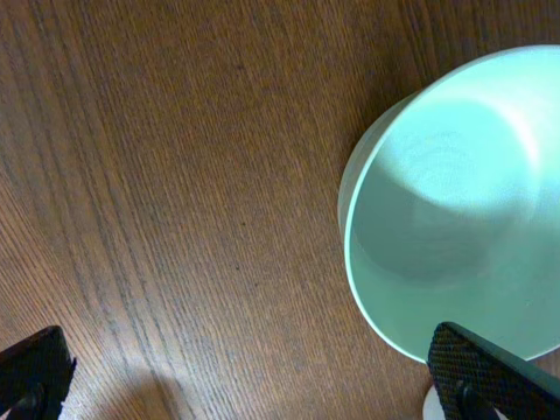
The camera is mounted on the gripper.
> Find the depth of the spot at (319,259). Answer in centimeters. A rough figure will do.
I'd say 18 centimetres.
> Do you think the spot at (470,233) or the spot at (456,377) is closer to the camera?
The spot at (456,377) is closer.
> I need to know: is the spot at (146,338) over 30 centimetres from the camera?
no
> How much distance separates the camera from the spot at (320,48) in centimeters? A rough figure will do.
Maybe 16 centimetres.
